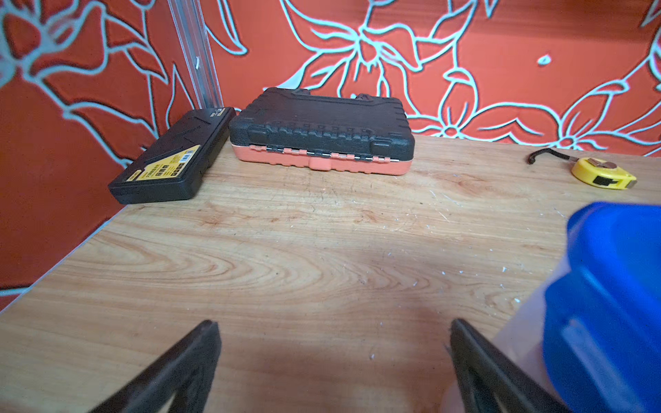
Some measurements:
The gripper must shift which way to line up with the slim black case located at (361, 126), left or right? Right
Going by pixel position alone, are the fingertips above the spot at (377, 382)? Yes
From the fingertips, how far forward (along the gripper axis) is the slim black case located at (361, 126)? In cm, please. 28.0cm
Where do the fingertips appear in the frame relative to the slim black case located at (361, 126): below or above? Below
